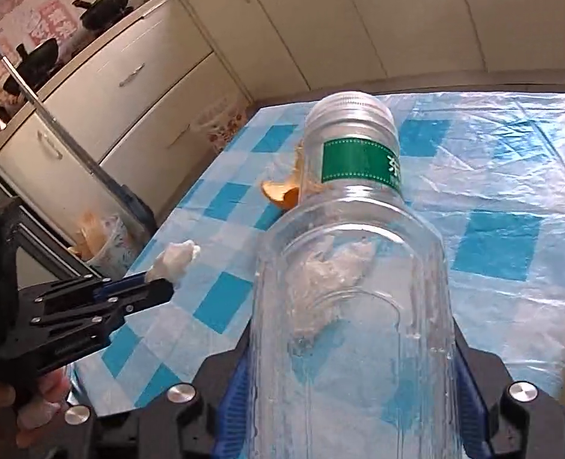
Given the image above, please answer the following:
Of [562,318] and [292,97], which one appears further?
[292,97]

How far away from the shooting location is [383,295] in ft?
0.290

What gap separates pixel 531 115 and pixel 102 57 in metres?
1.410

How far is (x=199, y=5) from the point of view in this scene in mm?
1350

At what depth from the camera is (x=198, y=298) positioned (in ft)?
1.207

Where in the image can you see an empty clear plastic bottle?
[352, 357]

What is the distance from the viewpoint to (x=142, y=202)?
122.5 cm

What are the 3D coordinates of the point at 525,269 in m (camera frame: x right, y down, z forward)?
(0.152, 0.026, 0.197)

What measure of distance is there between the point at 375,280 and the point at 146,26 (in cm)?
157.3

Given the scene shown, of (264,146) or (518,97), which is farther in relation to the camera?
(264,146)

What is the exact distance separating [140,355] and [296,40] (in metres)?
1.251

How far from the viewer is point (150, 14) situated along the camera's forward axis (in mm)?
1278

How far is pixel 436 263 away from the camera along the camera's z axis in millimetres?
97

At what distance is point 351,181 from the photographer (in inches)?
4.73

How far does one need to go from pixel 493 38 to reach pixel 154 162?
1286 millimetres

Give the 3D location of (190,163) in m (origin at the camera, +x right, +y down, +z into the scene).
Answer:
(-0.402, -0.280, 1.552)

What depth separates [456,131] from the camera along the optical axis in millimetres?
316

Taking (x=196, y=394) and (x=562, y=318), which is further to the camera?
(x=562, y=318)
